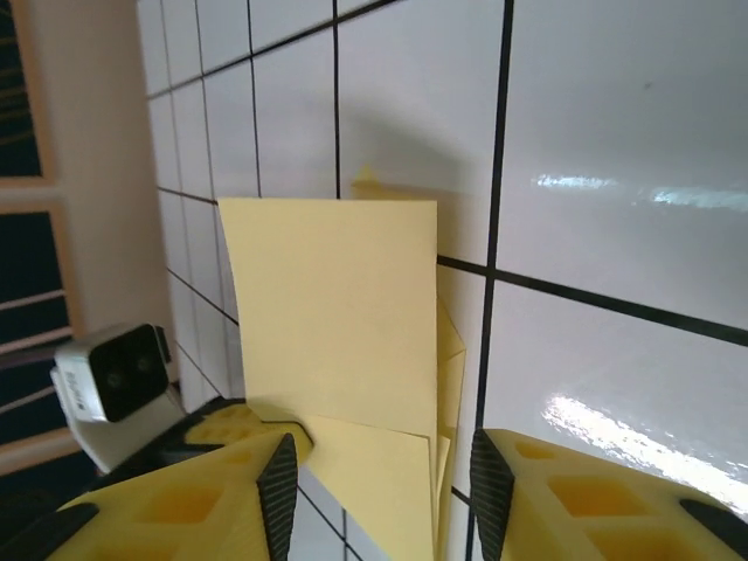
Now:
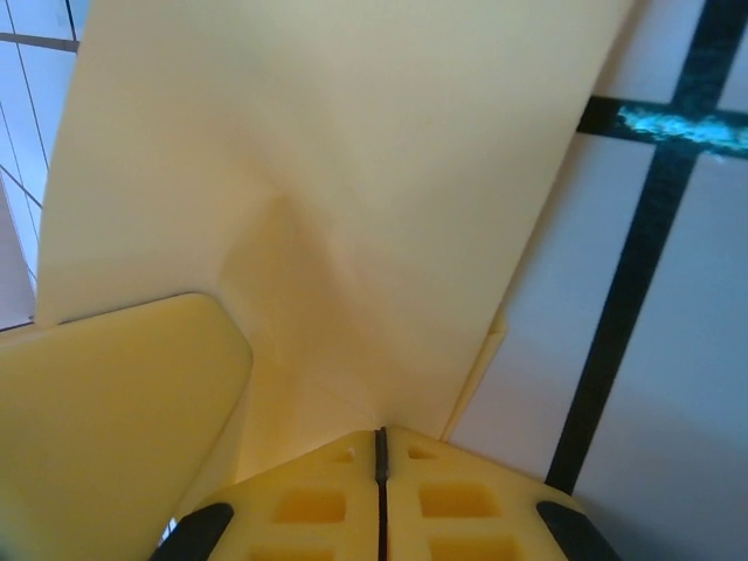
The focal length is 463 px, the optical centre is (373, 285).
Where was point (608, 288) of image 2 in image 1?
[483, 319]
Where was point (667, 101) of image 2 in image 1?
[487, 265]
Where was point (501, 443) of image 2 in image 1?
[463, 385]
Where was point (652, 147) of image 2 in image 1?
[486, 277]
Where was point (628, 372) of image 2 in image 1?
[492, 346]
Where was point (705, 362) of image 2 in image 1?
[508, 339]
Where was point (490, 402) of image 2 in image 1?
[458, 368]
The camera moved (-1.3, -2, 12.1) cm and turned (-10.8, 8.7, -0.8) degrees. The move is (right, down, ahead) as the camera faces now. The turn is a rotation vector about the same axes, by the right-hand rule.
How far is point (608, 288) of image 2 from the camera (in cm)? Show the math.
Same point in image 1: (483, 319)
Lens distortion: small
Without the rotation = (483, 319) rotated by (10.8, -8.7, 0.8) degrees = (411, 233)
Shift in x = 411 - 608 = -197 px
Pixels from centre = 411 - 373 = 38 px
Depth = (focal length * move right - pixels from centre * move ahead) / shift = (463 * (-1.3) - 38 * 12.1) / (-197) = (-601.9 - 459.8) / (-197) = -1061.7 / (-197) = 5.4 cm
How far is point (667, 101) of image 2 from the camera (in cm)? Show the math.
Same point in image 1: (487, 265)
Lens distortion: small
Without the rotation = (487, 265) rotated by (10.8, -8.7, 0.8) degrees = (417, 178)
Shift in x = 417 - 667 = -250 px
Pixels from centre = 417 - 373 = 44 px
Depth = (focal length * move right - pixels from centre * move ahead) / shift = (463 * (-1.3) - 44 * 12.1) / (-250) = (-601.9 - 532.4) / (-250) = -1134.3 / (-250) = 4.5 cm
